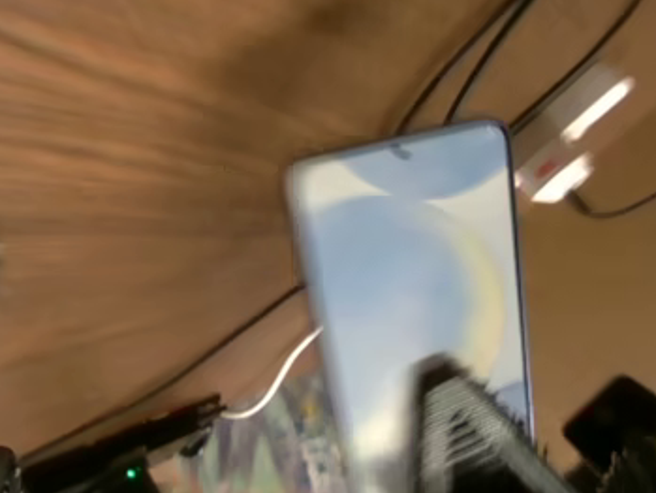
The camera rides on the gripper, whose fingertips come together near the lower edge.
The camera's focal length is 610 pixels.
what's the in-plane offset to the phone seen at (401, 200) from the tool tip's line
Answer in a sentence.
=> That's 2.5 cm right and 0.3 cm up.
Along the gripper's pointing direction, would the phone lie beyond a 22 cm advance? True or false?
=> false
